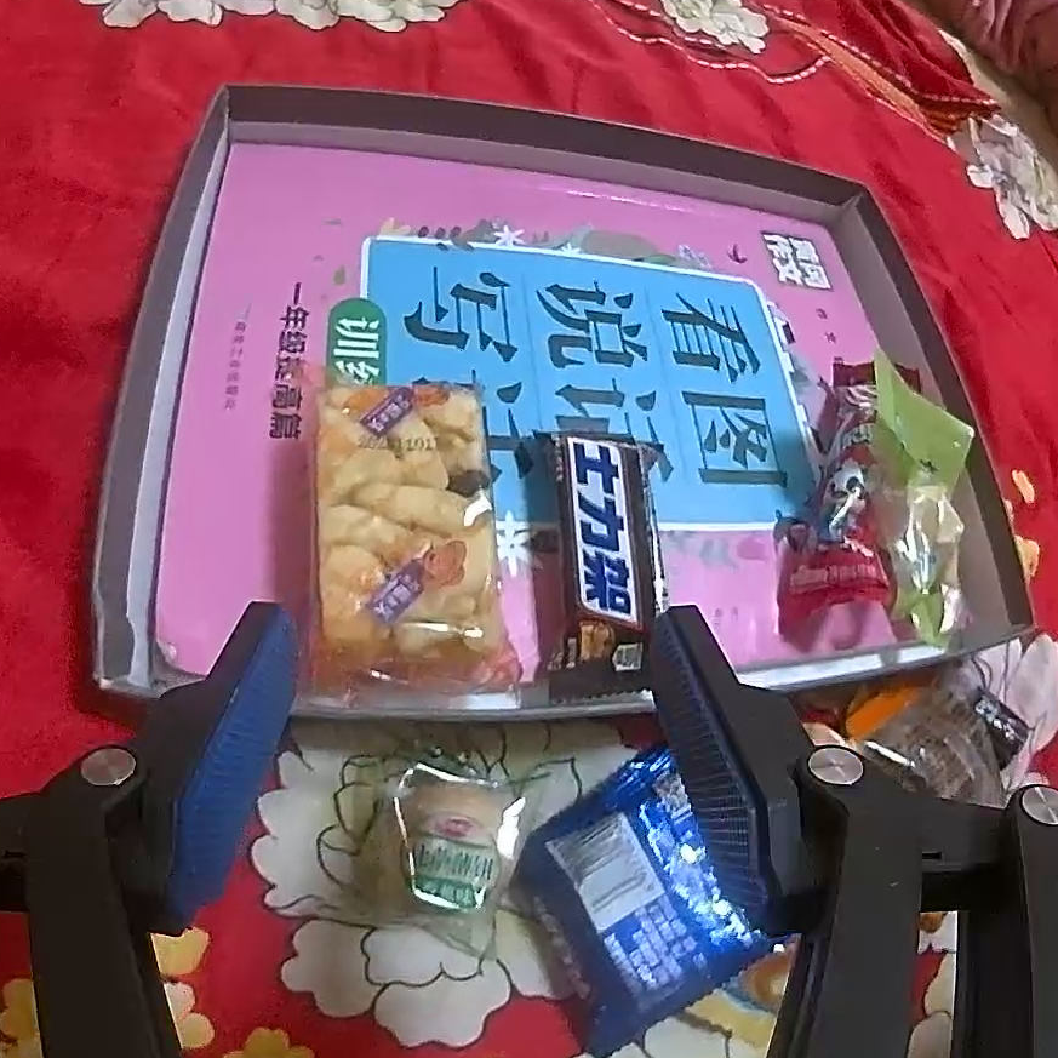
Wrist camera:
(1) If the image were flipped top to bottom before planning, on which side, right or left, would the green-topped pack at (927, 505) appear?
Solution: Right.
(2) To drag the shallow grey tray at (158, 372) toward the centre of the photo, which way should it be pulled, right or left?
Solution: Right.
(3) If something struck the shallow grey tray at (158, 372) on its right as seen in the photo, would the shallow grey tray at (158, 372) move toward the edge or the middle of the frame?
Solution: The edge.
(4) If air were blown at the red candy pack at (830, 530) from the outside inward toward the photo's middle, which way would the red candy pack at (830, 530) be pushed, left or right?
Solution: Left.
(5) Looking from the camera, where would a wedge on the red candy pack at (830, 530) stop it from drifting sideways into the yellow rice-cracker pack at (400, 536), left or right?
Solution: Left.
